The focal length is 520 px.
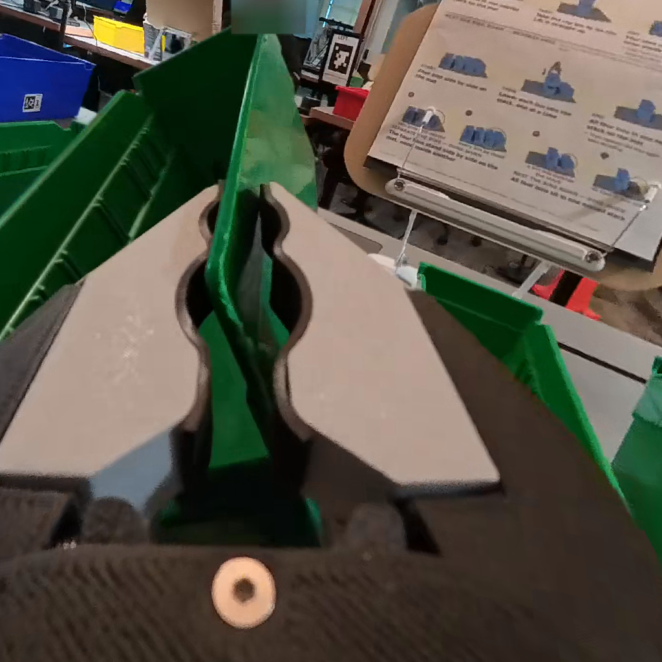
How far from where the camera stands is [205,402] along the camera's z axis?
75 mm

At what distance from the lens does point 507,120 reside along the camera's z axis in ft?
1.79

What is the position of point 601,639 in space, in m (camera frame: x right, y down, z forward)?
(0.025, 0.028, 0.062)

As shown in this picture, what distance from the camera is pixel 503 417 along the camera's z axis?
0.08 m

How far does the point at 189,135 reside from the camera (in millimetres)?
325

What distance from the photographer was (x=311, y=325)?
89mm

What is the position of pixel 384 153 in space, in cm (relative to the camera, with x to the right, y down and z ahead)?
(5.4, -19.8, 55.6)

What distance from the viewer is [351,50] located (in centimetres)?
268.4

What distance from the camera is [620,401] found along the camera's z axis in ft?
2.06

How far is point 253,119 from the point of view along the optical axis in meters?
0.16

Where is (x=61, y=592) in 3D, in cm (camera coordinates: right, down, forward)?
(-2.6, 2.4, 5.2)

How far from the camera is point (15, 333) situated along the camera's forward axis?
0.258 feet
